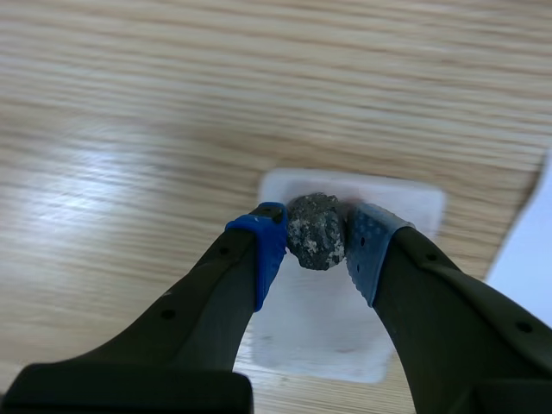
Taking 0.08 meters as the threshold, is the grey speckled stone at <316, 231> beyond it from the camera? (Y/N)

Y

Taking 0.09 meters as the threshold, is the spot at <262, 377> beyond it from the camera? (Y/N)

Y

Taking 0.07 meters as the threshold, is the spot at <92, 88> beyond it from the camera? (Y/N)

Y

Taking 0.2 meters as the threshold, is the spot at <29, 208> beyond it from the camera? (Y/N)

N

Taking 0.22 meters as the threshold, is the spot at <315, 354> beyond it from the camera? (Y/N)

N

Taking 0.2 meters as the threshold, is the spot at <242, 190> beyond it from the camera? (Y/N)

N

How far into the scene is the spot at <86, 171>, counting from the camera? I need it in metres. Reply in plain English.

Estimated at 0.135 meters.

